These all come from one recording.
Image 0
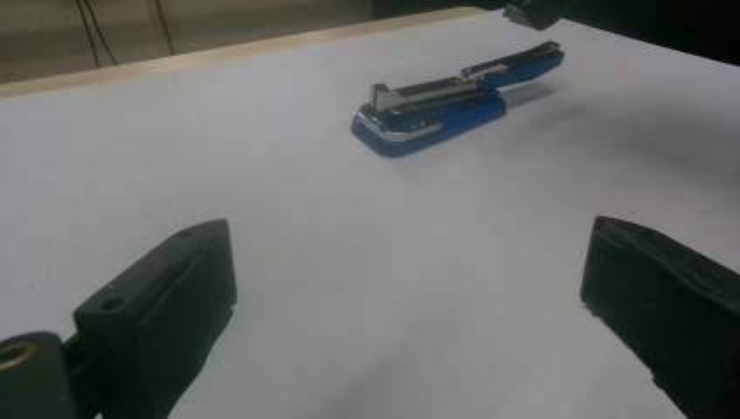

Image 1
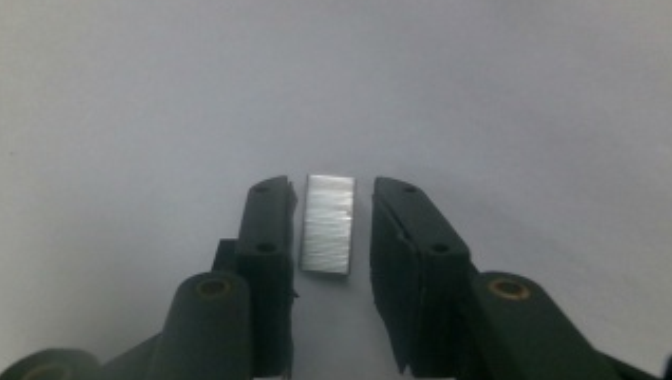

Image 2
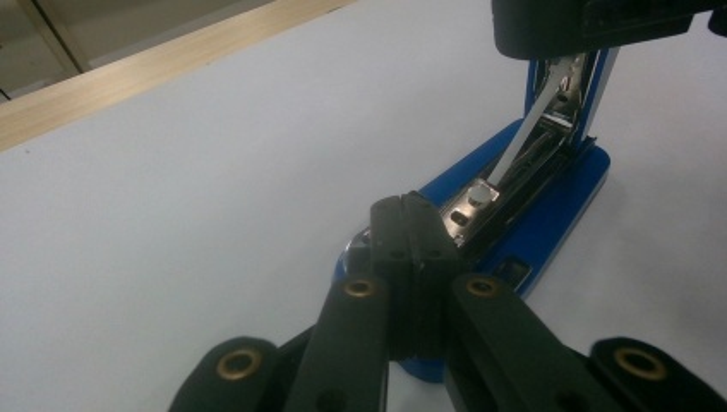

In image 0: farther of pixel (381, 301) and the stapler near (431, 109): the stapler near (431, 109)
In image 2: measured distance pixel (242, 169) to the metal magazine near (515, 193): 12 cm
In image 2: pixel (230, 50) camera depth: 31 cm
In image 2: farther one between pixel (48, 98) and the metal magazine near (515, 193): pixel (48, 98)
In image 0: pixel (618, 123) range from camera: 33 cm
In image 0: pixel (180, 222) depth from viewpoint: 22 cm
